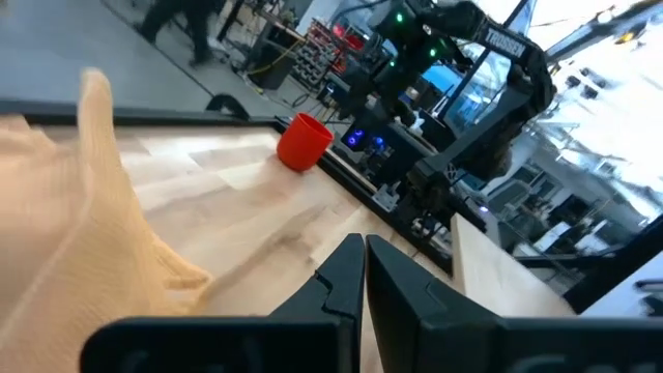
Question: Measure the straight-line distance from pixel (286, 35) to pixel (107, 254).
(A) 804 cm
(B) 391 cm
(C) 190 cm
(D) 1653 cm
Answer: B

Question: Say which is more distant from the camera: pixel (222, 251) or pixel (4, 206).
(A) pixel (4, 206)
(B) pixel (222, 251)
Answer: B

Question: Could you work out the distance between pixel (270, 175) and pixel (240, 222)?
(A) 17 cm
(B) 32 cm
Answer: A

